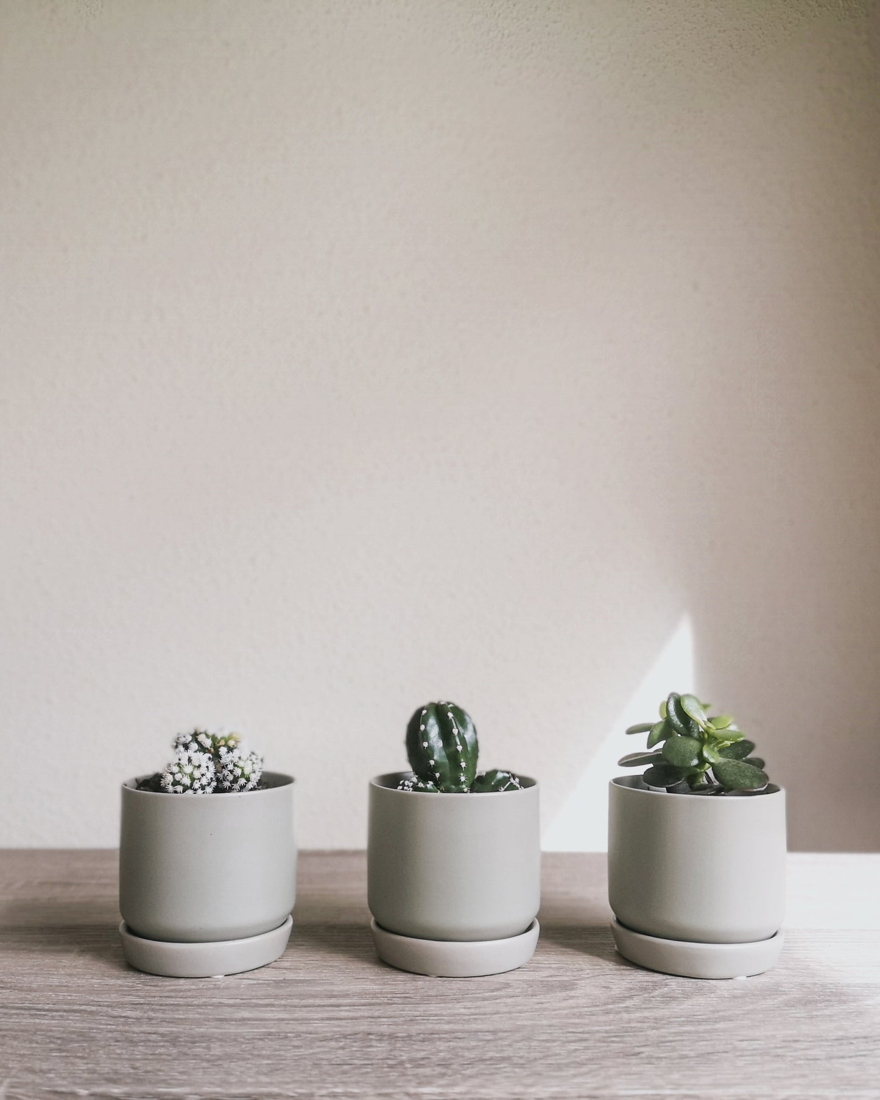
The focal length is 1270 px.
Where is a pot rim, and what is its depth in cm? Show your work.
Position in the image: (226, 793)
Edge pixels: (125, 791), (294, 782)
Span in pixels = √((294 − 125)² + (791 − 782)²) = 169 px
Physical span ≈ 9.2 cm
Distance from the camera = focal length × physical span ÷ span in pixels = 1270 × 9.2 ÷ 169 = 69.1 cm
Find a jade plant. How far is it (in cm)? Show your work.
Position in the image: (696, 750)
Edge pixels: (627, 729), (766, 773)
Span in pixels = √((766 − 627)² + (773 − 729)²) = 146 px
Physical span ≈ 7.6 cm
Distance from the camera = focal length × physical span ÷ span in pixels = 1270 × 7.6 ÷ 146 = 66.1 cm
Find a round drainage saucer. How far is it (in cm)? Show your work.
Position in the image: (204, 954)
Edge pixels: (125, 956), (286, 945)
Span in pixels = √((286 − 125)² + (956 − 945)²) = 161 px
Physical span ≈ 8.0 cm
Distance from the camera = focal length × physical span ÷ span in pixels = 1270 × 8.0 ÷ 161 = 63.1 cm
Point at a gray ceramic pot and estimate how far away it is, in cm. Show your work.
Position in the image: (696, 863)
Edge pixels: (608, 839), (784, 885)
Span in pixels = √((784 − 608)² + (885 − 839)²) = 182 px
Physical span ≈ 9.1 cm
Distance from the camera = focal length × physical span ÷ span in pixels = 1270 × 9.1 ÷ 182 = 63.5 cm
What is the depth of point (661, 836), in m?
0.643
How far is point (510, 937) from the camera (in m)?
0.647
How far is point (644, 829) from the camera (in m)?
0.649
